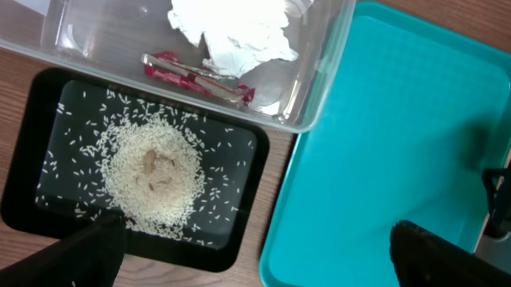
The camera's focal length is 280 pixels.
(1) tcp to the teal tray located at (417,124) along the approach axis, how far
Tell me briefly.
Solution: It's 28.9cm.
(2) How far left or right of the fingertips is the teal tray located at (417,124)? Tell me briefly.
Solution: Around 22.5cm to the right.
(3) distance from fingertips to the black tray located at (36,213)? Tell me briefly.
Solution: It's 37.4cm.
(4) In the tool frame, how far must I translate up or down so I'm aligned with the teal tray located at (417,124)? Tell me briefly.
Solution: Shift 9.0cm down.
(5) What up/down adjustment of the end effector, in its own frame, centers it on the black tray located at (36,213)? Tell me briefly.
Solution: Move 16.7cm down.
